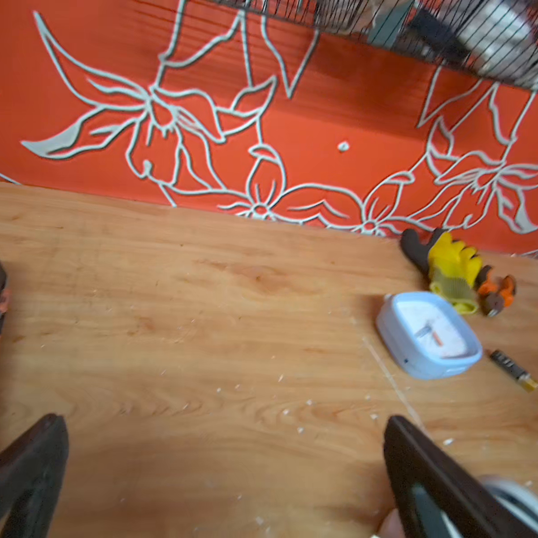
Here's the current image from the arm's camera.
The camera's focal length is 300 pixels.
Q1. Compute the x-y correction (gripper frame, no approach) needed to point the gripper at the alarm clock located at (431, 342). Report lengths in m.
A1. The gripper should go 0.216m right and 0.134m down.

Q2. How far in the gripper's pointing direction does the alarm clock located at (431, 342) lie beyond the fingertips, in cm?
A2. Around 19.1cm to go.

